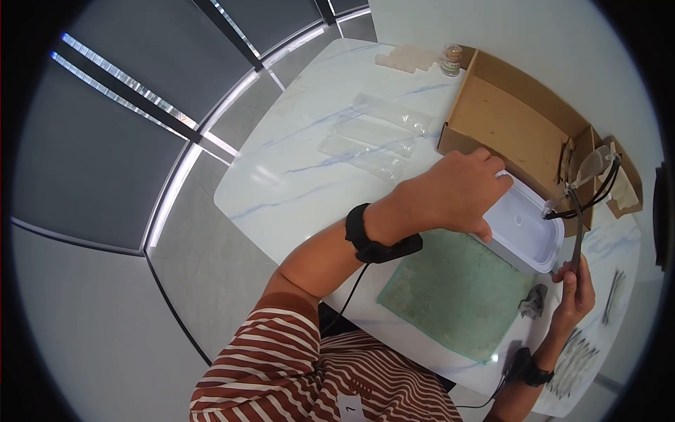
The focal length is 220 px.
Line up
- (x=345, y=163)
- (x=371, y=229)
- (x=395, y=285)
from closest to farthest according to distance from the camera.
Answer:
(x=371, y=229) < (x=395, y=285) < (x=345, y=163)

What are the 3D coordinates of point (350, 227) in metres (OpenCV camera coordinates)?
(0.009, 0.012, 0.234)

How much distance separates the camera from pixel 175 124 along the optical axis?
1.402m

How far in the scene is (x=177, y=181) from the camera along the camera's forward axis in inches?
70.37

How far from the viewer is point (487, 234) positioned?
0.230 m

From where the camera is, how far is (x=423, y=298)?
0.311 meters

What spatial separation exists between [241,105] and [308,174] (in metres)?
1.736

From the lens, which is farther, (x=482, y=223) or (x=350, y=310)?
(x=350, y=310)

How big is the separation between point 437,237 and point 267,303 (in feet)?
0.879

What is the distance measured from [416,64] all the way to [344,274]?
0.474 meters

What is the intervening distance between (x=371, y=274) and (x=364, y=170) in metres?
0.182

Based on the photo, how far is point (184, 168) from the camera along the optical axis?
1.787 metres

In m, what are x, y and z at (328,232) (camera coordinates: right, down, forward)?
(-0.018, 0.022, 0.286)

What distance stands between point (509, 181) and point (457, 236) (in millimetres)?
130

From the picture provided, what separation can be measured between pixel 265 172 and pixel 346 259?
27.9 centimetres

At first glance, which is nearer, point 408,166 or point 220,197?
point 408,166

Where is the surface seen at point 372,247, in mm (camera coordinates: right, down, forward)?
(33, 34, 230)

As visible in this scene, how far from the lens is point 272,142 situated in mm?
457

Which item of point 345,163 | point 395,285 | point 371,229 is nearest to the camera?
point 371,229

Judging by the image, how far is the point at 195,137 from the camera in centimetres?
167.6

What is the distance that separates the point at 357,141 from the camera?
397mm

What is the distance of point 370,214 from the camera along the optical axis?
226mm
